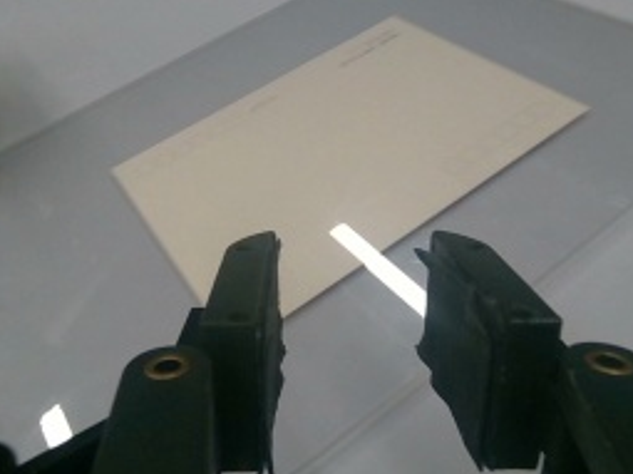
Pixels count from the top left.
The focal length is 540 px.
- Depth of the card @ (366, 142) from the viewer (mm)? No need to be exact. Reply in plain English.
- I'd say 251 mm.
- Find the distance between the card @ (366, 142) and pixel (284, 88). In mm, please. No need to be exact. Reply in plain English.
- I'd say 68 mm.
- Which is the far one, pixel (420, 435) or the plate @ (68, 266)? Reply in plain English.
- The plate @ (68, 266) is the more distant one.
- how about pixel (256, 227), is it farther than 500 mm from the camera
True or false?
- False.
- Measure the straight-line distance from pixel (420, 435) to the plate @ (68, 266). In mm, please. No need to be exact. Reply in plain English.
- Around 162 mm.
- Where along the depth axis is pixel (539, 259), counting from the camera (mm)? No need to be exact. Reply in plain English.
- The camera is 195 mm from pixel (539, 259).
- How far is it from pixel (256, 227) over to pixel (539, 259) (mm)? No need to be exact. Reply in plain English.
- About 111 mm.
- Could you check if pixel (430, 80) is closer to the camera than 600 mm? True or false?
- True.
